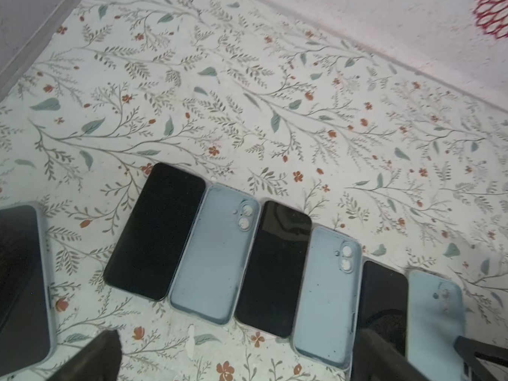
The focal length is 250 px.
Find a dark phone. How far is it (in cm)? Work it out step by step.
Location: (144, 258)
Edges: (127, 220), (185, 242)
Span in the image = sqrt((185 - 127)^2 + (242 - 220)^2) = 62 px
Physical span: about 7.0 cm
Distance from the camera = focal length * physical span / span in the image = 250 * 7.0 / 62 = 28.2 cm
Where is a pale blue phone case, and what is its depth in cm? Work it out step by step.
Location: (209, 273)
Edges: (187, 242), (245, 263)
Span in the image = sqrt((245 - 187)^2 + (263 - 242)^2) = 62 px
Physical span: about 7.3 cm
Distance from the camera = focal length * physical span / span in the image = 250 * 7.3 / 62 = 29.4 cm
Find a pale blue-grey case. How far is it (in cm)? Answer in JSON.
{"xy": [436, 311], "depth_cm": 34.4}
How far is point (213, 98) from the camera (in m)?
0.383
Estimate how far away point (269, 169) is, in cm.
36.2
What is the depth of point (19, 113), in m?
0.309
